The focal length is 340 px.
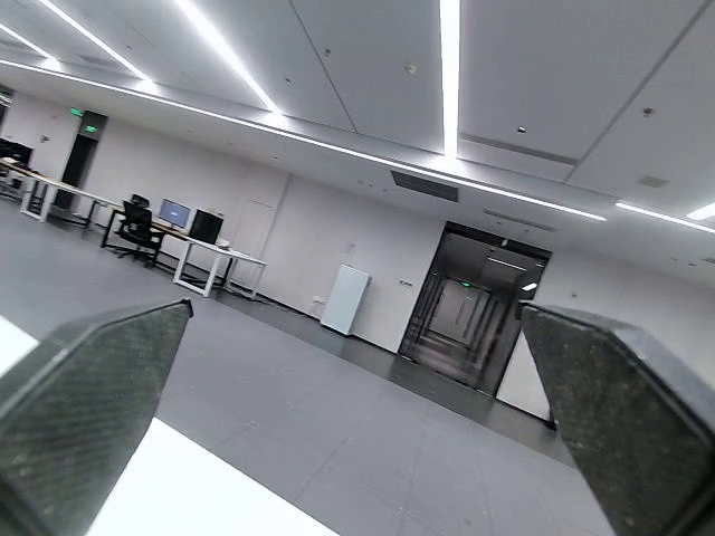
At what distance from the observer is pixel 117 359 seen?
0.219 ft

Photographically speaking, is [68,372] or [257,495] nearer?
[68,372]

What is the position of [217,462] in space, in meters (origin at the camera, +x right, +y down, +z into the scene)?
(-0.190, 0.241, 0.465)

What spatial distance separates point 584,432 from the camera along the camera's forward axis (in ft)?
0.225

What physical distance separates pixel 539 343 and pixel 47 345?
0.103 m

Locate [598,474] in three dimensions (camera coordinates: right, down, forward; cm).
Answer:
(4.6, 3.6, 6.5)

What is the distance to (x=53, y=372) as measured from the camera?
52mm

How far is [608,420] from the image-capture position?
61 millimetres

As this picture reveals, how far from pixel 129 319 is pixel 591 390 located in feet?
0.309

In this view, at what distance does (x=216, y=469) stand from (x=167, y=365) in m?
0.448

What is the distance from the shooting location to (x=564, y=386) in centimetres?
7.5

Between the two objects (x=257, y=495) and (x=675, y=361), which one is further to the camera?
(x=257, y=495)

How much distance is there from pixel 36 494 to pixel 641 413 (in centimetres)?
9.3

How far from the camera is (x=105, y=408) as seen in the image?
2.49 inches

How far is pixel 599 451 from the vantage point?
0.211 feet

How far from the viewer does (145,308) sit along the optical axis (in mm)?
79

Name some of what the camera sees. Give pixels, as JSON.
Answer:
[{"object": "ceiling light", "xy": [451, 45]}]
